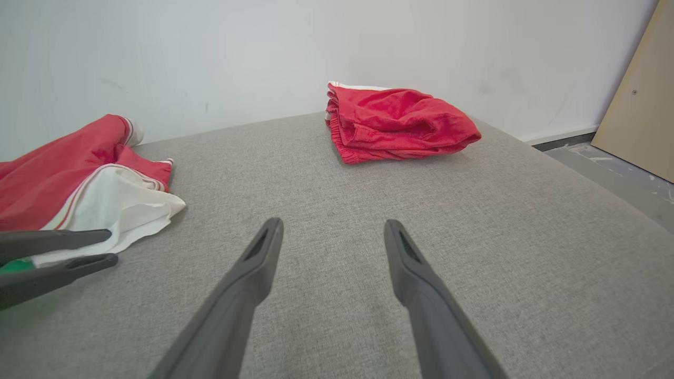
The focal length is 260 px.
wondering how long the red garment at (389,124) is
Approximately 16.2 centimetres.

